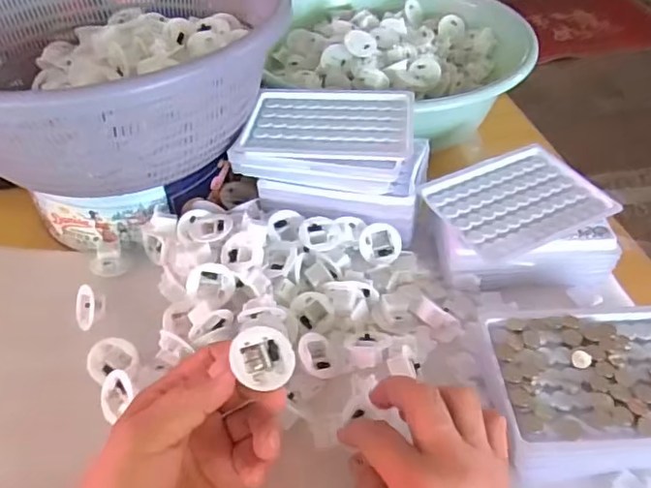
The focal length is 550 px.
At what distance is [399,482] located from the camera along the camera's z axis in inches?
10.44

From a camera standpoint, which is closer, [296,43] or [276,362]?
[276,362]

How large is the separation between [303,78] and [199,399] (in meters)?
0.38

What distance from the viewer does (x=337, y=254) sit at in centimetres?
41.8

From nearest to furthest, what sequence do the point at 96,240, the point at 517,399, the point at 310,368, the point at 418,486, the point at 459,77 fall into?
the point at 418,486, the point at 517,399, the point at 310,368, the point at 96,240, the point at 459,77

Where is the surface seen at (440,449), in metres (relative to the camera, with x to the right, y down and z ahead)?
(0.057, 0.102, 0.274)

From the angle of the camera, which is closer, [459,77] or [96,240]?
[96,240]

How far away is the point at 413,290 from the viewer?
0.43 meters

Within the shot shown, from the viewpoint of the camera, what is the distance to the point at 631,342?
35.6 centimetres

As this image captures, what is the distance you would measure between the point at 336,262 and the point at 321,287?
0.02 m

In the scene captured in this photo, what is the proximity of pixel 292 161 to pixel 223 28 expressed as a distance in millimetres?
142

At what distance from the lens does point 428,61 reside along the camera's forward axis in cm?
55.1

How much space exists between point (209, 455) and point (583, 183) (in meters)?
0.35

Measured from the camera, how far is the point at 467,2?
652 mm

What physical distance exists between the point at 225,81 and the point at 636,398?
12.75 inches

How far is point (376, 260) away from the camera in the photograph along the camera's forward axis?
0.43m

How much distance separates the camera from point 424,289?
431 mm

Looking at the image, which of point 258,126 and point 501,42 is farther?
point 501,42

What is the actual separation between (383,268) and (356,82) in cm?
20.9

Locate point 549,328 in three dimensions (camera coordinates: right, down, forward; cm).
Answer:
(14.6, 5.5, 36.0)

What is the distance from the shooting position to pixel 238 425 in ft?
1.02

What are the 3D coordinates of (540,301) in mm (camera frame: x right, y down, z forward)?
(166, 45, 430)

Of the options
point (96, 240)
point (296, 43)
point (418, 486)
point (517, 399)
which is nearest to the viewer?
point (418, 486)
